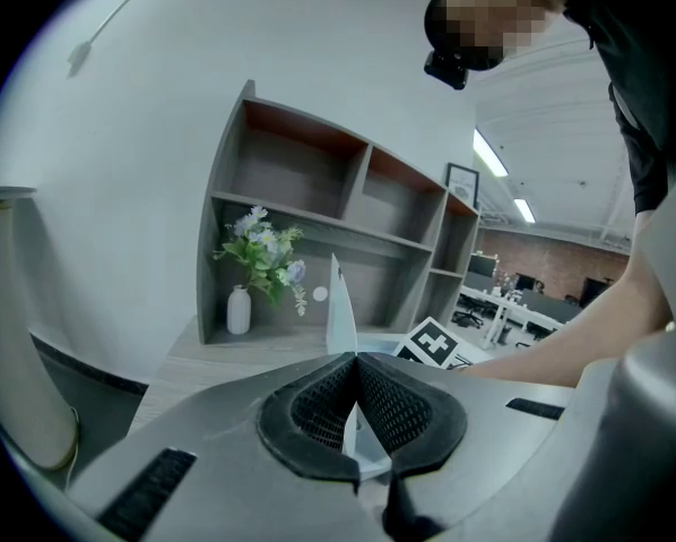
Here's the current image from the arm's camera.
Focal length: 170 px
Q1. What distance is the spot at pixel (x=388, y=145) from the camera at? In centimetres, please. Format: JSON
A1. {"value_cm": 49.2}

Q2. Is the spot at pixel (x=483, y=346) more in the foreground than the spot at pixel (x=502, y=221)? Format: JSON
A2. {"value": true}

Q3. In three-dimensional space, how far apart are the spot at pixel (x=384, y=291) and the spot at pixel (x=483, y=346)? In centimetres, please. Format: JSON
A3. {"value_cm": 251.4}

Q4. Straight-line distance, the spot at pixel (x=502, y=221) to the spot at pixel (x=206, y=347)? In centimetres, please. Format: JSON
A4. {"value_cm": 628.2}

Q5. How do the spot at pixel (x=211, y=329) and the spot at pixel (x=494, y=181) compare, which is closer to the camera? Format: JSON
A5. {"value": "spot at pixel (x=211, y=329)"}

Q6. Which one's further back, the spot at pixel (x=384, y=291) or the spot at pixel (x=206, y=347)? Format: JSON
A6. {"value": "spot at pixel (x=384, y=291)"}

